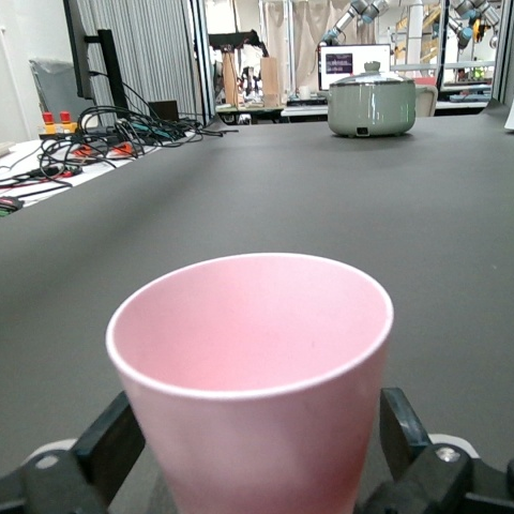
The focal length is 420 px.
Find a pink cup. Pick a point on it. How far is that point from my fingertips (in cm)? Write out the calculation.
Where the fingertips would meet: pixel (264, 418), depth ~ 16.4 cm
Pink cup: pixel (253, 364), depth ~ 15.5 cm
Ahead = object depth - fingertip depth = 15.5 - 16.4 = -0.9 cm
Right of the fingertips ~ -0.4 cm
Down from the fingertips ~ -2.4 cm
Total distance = sqrt(ahead**2 + right**2 + down**2) = sqrt((-0.9)**2 + (-0.4)**2 + (-2.4)**2) = 2.6 cm
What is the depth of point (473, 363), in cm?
21.3
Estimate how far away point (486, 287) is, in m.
0.291
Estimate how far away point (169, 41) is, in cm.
261.6
